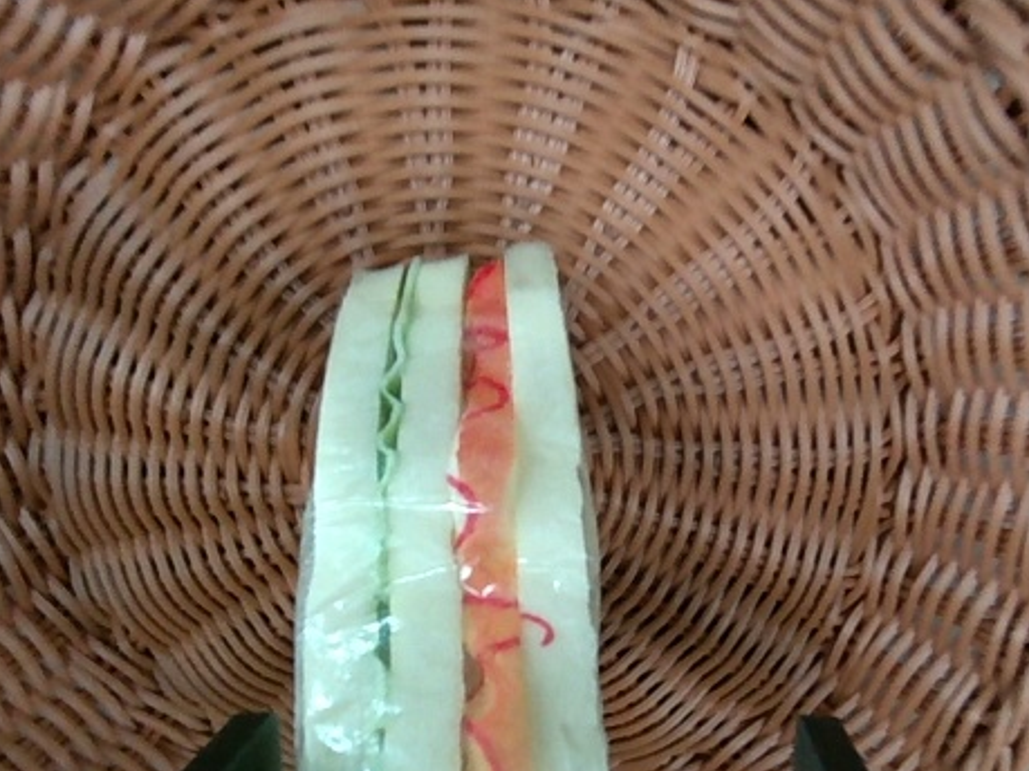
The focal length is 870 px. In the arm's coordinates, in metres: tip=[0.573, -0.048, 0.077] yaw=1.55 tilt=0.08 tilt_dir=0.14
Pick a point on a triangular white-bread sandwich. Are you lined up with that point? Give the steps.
Triangular white-bread sandwich: at (451, 642)
Where the gripper would land: (544, 729)
Error right in the image ~ -0.014 m
Error up in the image ~ 0.027 m
Image right, in the arm's axes = (cos(yaw), sin(yaw)) = (cos(1.55), sin(1.55)) = (0.021, 1.000)
Image up, in the arm's axes = (-sin(yaw), cos(yaw)) = (-1.000, 0.021)
Move = error right * image right + error up * image up = -0.014 * (0.021, 1.000) + 0.027 * (-1.000, 0.021) = (-0.027, -0.013) m
Target = tip + move = (0.573, -0.048) + (-0.027, -0.013) = (0.546, -0.061) m
Distance to move = sqrt((-0.027)**2 + (-0.013)**2) = 0.030 m
Lined up (within 0.02 m)? 0.030 >= 0.02, so no
